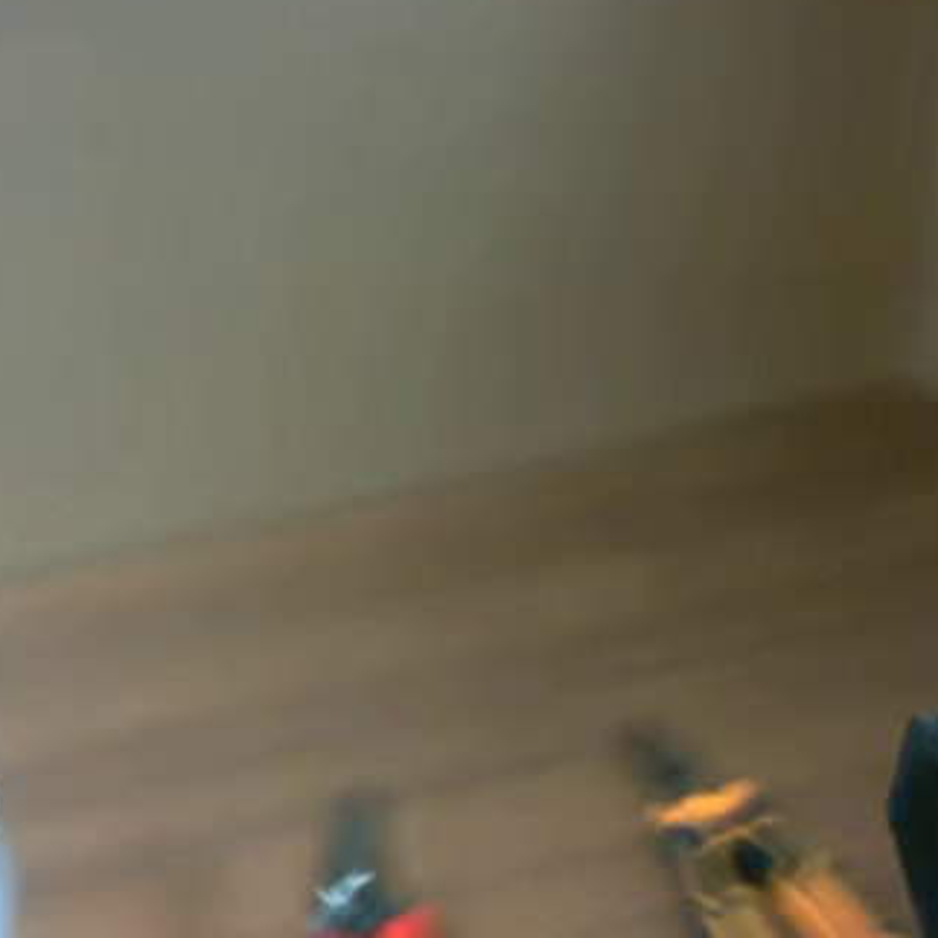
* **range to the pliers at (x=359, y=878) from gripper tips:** 34.3cm
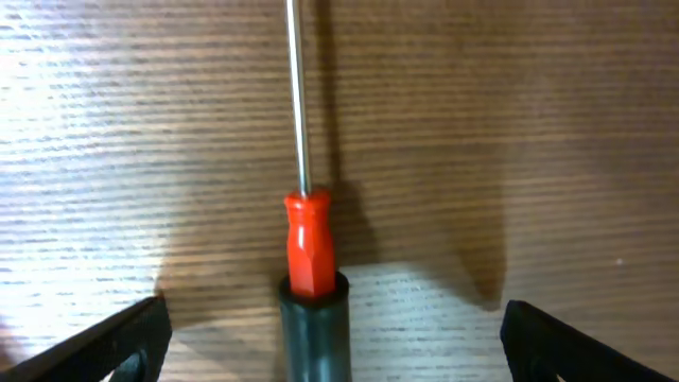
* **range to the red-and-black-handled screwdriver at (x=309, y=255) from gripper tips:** 2.7cm
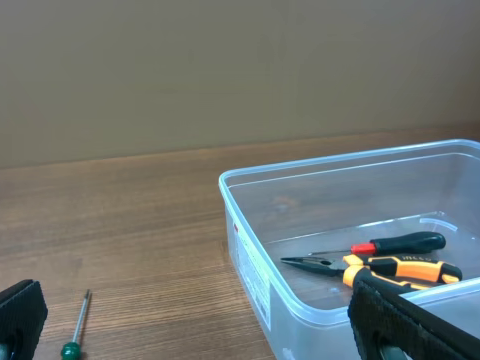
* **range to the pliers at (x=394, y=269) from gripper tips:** 29.5cm
